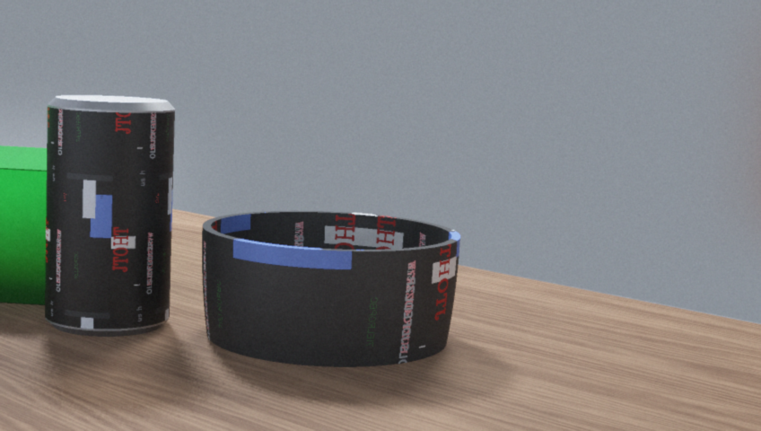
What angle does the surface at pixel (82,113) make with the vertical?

2°

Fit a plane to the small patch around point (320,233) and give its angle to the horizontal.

89°

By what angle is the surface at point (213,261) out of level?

89°

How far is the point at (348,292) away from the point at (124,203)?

128 millimeters

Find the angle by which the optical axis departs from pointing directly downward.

82°

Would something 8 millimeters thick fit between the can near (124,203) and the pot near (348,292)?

yes

